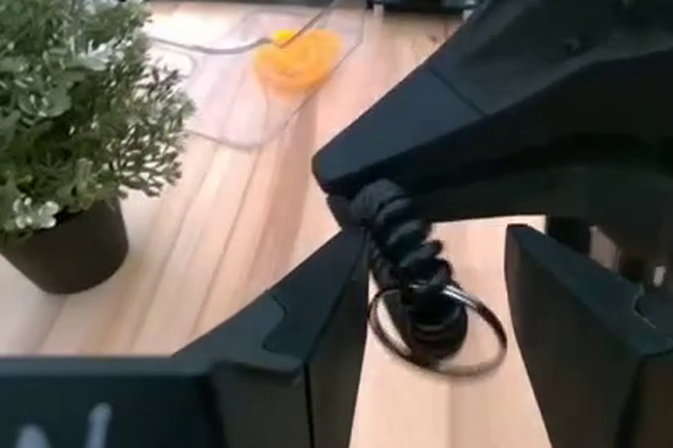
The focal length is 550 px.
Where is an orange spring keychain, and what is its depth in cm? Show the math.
Position in the image: (293, 66)
Edge pixels: (254, 60), (335, 60)
Size in the image = 335 - 254 = 81 px
True size ≈ 8.7 cm
Distance = focal length * true size / size in the image = 550 * 8.7 / 81 = 59.1 cm
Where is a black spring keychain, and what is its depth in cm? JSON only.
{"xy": [421, 295], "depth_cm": 10.2}
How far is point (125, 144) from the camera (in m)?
0.301
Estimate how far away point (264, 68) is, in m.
0.580
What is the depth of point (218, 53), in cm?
60.6
